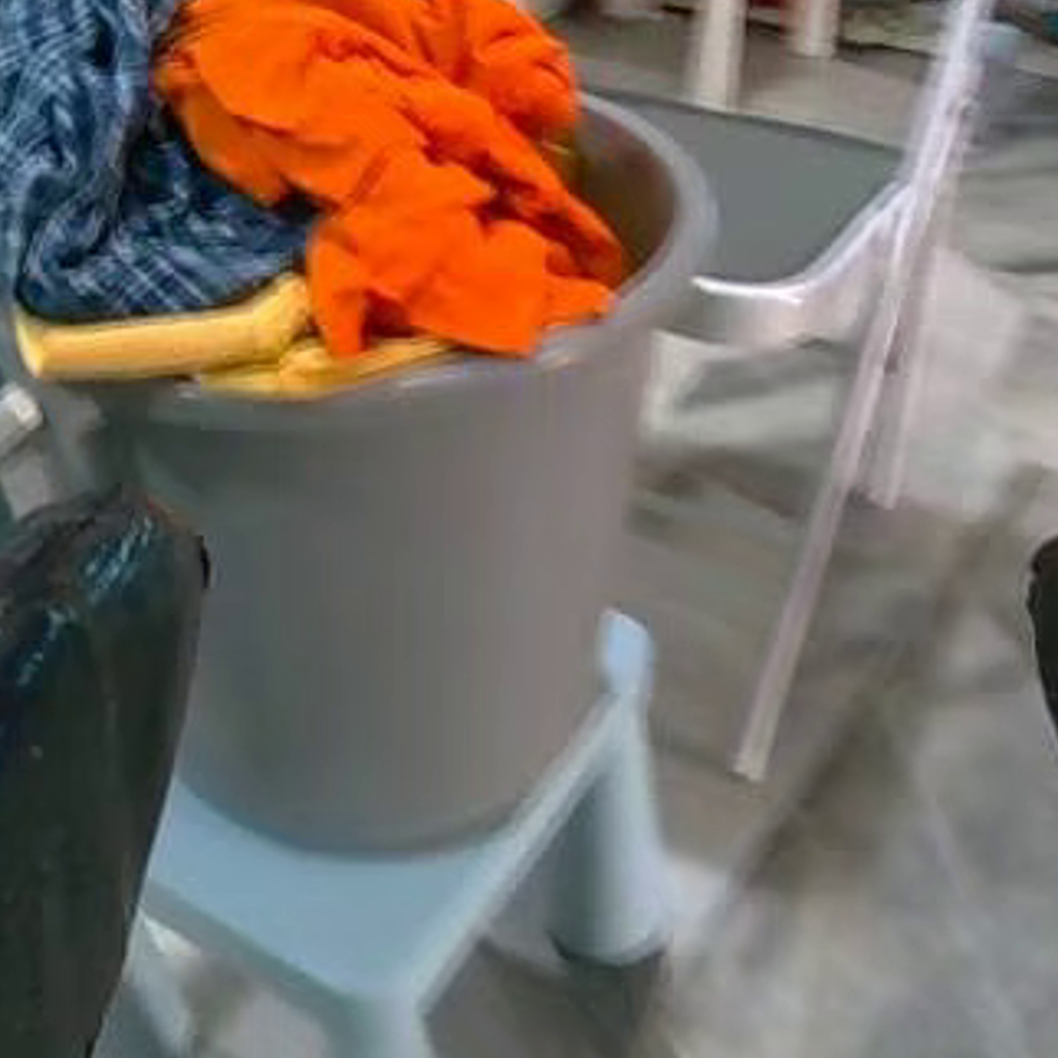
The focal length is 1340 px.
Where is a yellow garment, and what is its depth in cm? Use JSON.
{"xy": [146, 346], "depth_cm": 45.7}
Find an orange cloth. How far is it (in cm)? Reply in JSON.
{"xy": [323, 77], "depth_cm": 51.4}
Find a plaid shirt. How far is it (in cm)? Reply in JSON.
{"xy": [96, 215], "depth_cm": 50.8}
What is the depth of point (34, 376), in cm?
48.9
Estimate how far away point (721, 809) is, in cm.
111.1
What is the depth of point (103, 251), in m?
0.499
